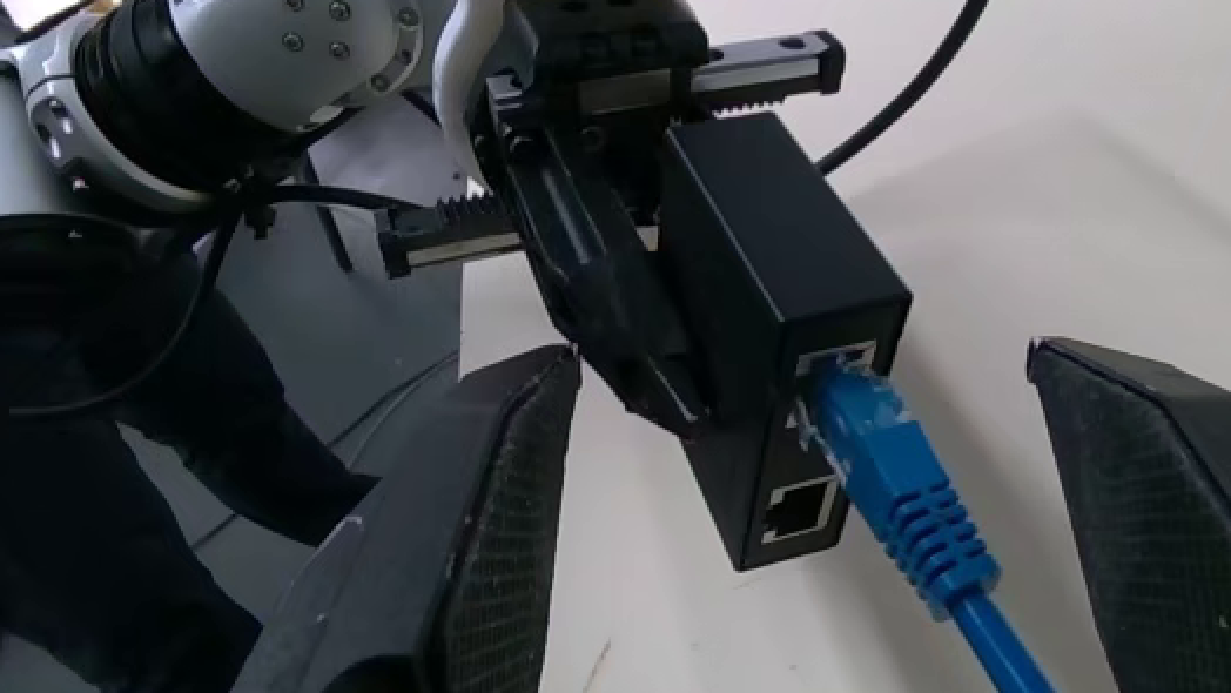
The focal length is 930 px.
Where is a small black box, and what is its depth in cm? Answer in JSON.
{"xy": [783, 283], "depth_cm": 12.2}
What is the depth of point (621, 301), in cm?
13.9
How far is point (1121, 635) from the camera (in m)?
0.082
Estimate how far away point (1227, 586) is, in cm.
6.5
